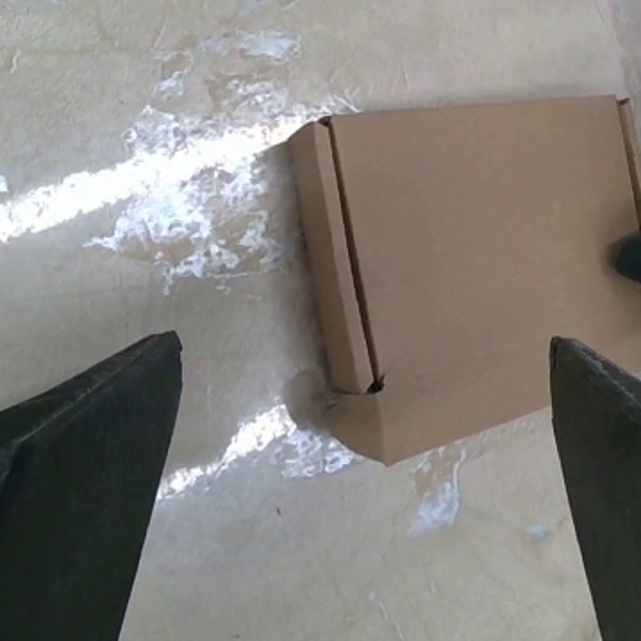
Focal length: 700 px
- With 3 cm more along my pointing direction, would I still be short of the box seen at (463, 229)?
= yes
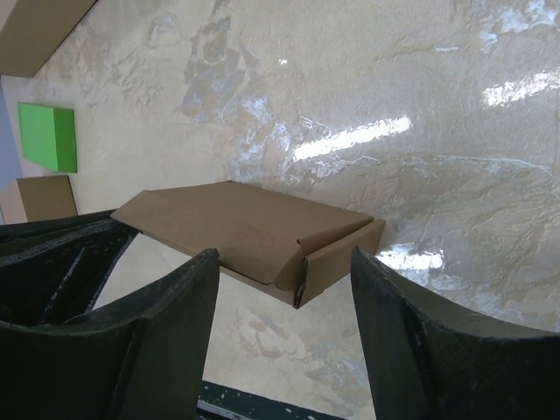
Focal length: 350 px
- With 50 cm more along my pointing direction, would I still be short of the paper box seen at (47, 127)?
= no
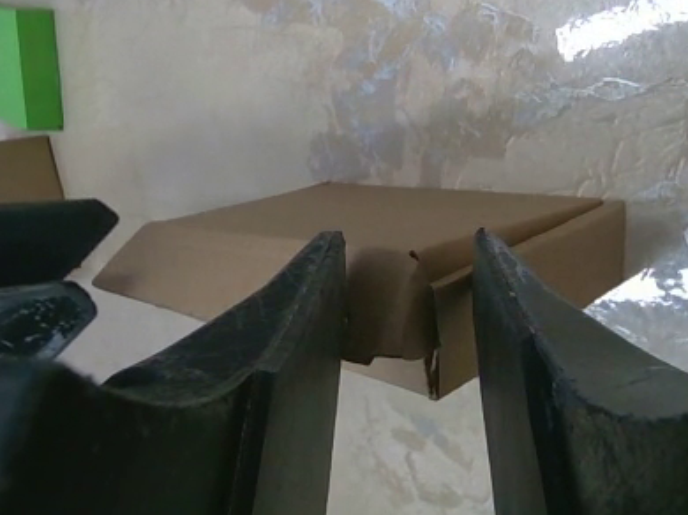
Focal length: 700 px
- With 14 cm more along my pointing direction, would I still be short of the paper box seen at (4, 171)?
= yes
